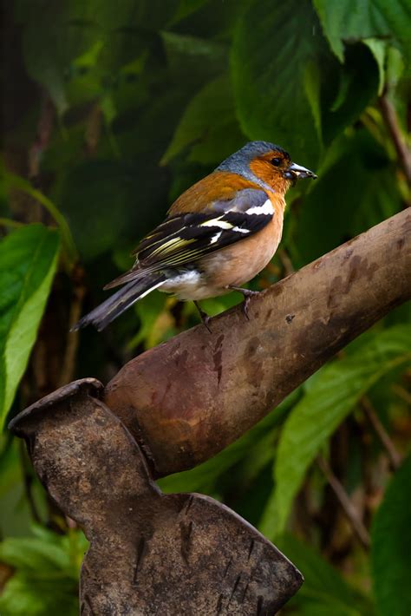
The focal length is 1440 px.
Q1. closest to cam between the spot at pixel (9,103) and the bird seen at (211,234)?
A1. The bird seen at (211,234).

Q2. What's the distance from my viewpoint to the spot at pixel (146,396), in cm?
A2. About 64.1 cm.

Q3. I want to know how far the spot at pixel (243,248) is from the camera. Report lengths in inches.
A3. About 27.7 in.

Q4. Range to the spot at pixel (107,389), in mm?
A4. About 637 mm.

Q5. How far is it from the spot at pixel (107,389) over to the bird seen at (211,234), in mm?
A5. About 109 mm.

